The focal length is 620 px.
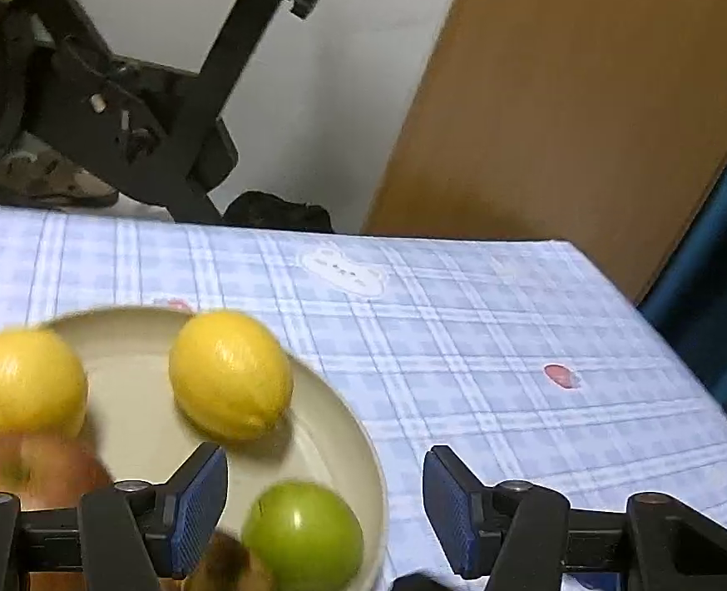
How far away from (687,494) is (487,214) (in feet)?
1.118

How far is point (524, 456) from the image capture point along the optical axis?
349 millimetres

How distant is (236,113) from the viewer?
1.208 metres

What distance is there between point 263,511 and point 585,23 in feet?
1.580

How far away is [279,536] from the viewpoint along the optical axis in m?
0.214

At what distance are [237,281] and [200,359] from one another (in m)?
0.137

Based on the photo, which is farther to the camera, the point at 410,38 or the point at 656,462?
the point at 410,38

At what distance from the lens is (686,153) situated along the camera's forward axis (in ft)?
1.779

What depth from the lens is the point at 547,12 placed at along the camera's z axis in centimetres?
49.1

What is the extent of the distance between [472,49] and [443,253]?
7.40 inches

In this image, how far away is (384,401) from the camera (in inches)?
13.67

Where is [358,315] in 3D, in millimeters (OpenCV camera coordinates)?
(-3, 13, 403)

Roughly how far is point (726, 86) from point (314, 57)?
82.1cm

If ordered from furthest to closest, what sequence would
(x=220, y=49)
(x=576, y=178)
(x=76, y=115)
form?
(x=76, y=115) → (x=220, y=49) → (x=576, y=178)

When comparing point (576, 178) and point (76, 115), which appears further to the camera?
point (76, 115)

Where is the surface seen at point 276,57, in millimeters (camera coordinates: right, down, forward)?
(-164, -464, 1142)

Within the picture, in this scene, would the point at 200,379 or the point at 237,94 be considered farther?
the point at 237,94

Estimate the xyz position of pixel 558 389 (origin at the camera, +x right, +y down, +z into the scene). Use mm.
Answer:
(134, 64, 410)

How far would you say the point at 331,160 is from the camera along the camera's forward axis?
4.117 ft

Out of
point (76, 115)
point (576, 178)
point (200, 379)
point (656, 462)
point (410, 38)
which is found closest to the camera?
point (200, 379)

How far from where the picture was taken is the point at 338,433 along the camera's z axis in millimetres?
293

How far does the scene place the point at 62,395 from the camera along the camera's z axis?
0.218m

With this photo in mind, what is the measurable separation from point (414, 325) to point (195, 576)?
266 mm
